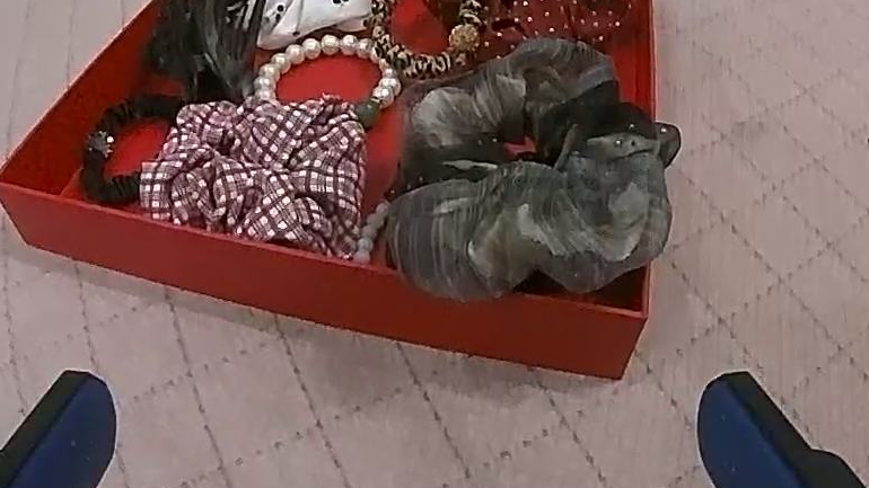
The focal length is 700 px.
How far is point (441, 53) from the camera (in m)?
0.33
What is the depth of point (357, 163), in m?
0.26
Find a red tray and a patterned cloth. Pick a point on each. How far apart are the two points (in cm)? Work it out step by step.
Red tray: at (568, 334), depth: about 19.4 cm
Patterned cloth: at (260, 170), depth: about 23.1 cm
Difference across the image: about 10.8 cm
Depth difference = 23.1 - 19.4 = 3.7 cm
Distance = sqrt(difference across the image^2 + depth difference^2) = sqrt(10.8^2 + 3.7^2) = 11.4 cm
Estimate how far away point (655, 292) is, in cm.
22.9
